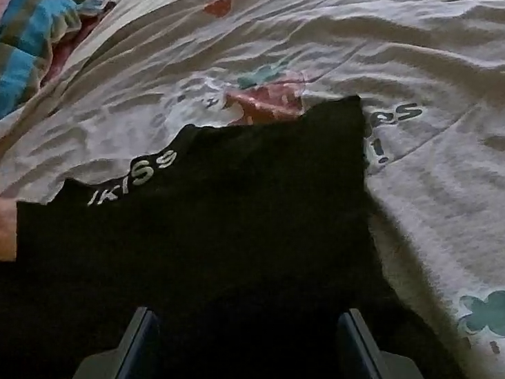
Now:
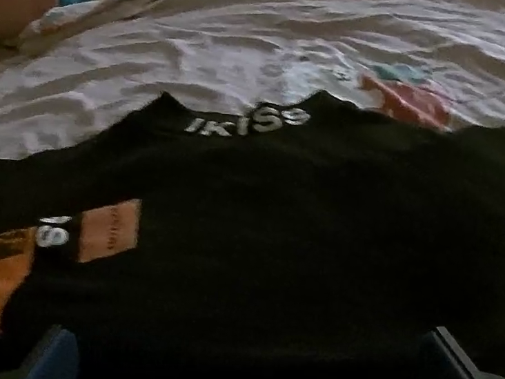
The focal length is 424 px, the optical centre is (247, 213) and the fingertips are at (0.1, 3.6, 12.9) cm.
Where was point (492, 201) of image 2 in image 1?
[335, 173]
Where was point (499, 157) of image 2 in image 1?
[344, 123]
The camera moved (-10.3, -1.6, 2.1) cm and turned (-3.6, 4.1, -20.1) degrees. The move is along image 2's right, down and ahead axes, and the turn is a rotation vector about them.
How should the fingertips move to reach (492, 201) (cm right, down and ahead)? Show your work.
Same point in image 1: (335, 173)
Lens distortion: too large to triangulate
Depth by eye ≈ 20.7 cm
Right of the camera ≈ 13.6 cm
Down from the camera ≈ -0.7 cm
From the fingertips = (right, down, depth) − fingertips = (13.6, -0.7, 20.7) − (0.1, 3.6, 12.9) = (13.5, -4.3, 7.8) cm
Would the fingertips close on that exact spot? no
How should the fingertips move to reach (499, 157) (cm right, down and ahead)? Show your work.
Same point in image 1: (344, 123)
Lens distortion: too large to triangulate
Depth by eye ≈ 22.7 cm
Right of the camera ≈ 15.5 cm
Down from the camera ≈ -3.5 cm
From the fingertips = (right, down, depth) − fingertips = (15.5, -3.5, 22.7) − (0.1, 3.6, 12.9) = (15.4, -7.1, 9.8) cm
Would the fingertips close on that exact spot? no
